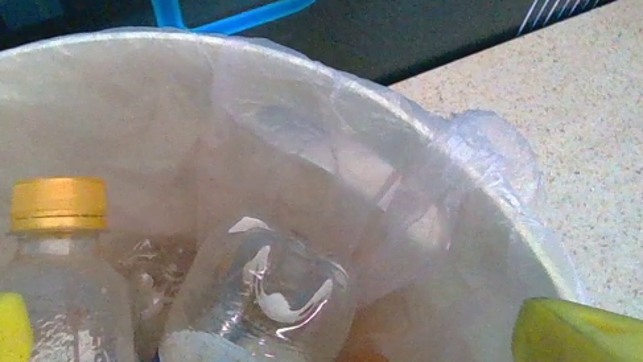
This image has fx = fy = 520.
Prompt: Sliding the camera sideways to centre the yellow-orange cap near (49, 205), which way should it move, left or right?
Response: left

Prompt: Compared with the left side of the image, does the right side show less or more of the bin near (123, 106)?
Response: less

